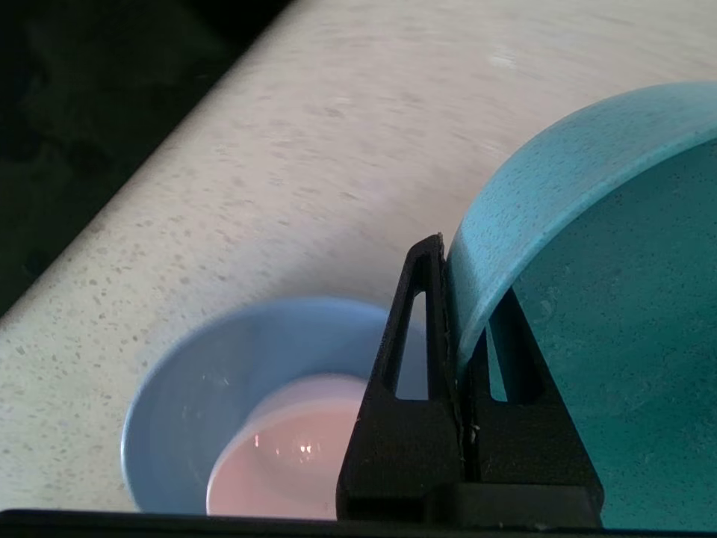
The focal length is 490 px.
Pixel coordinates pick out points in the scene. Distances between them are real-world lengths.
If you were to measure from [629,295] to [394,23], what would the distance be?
15.6 cm

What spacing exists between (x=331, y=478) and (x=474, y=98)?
0.718 ft

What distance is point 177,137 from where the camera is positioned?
23.0cm

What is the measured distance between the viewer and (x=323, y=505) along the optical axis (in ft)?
0.92

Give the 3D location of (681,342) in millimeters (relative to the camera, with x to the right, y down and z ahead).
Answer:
(100, 23, 141)

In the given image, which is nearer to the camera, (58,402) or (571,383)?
(571,383)

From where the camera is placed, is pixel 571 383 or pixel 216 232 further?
pixel 216 232

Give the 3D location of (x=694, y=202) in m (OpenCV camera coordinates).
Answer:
(0.091, -0.018, 0.122)

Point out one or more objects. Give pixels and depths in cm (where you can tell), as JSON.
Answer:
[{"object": "pale pink bowl", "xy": [288, 456], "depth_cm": 26.6}, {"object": "teal bowl", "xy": [672, 299], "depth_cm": 13.8}, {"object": "grey-blue plate", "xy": [195, 388]}]

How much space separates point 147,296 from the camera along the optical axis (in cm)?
25.5

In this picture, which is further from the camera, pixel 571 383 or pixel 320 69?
pixel 320 69

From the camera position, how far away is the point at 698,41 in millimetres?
227

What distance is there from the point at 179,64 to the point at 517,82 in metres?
0.15

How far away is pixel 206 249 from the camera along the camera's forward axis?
24.9cm

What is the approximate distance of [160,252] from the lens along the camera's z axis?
248 millimetres

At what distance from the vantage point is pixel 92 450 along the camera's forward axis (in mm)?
279

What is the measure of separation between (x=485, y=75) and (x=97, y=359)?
0.803 feet

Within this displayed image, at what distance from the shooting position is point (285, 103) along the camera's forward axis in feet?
0.75
